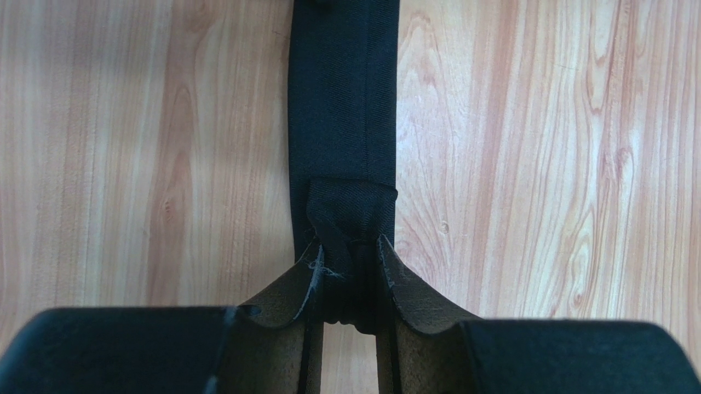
What's the distance to pixel (344, 342) from the camera position, in cm? Roughly is fine. Tell me briefly.

Roughly 16 centimetres.

What's nearer the camera in this picture, pixel (529, 344) or pixel (424, 209)? Answer in a sentence.

It's pixel (529, 344).

How far is pixel (529, 344) to pixel (424, 209), in cm? Roughly is fine. Tell me briefly.

Best guess: 13 centimetres.

please estimate depth for pixel (636, 62)
Answer in cm. Roughly is fine. Answer in a sentence.

I'd estimate 17 centimetres.

Please determine how far apart pixel (671, 320) and pixel (636, 62) are. Answer in cm. Roughly is fine. Tell me briefly.

Around 13 centimetres.

Estimate how far from the lens pixel (7, 221) is. Answer in cm. Roughly is fine. Tell me briefly.

Looks like 14 centimetres.

